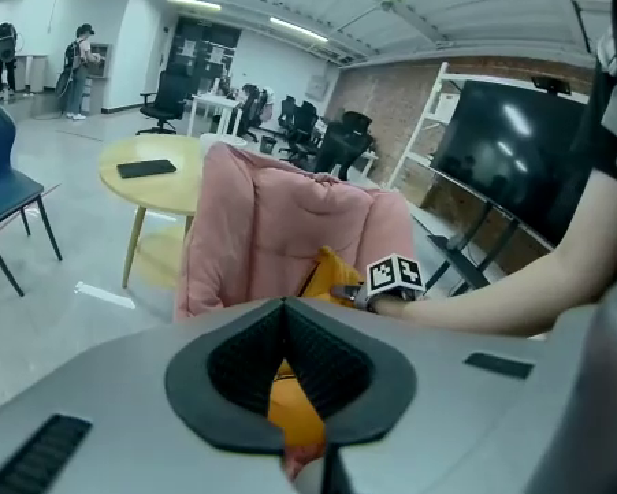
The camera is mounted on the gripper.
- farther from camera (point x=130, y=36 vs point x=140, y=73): Point x=140, y=73.
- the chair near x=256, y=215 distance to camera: 48.4 cm.
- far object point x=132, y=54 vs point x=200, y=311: Point x=132, y=54.
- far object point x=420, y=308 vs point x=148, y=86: Point x=148, y=86.
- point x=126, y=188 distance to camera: 36.5 cm.
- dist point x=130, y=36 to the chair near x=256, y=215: 447.3 cm.
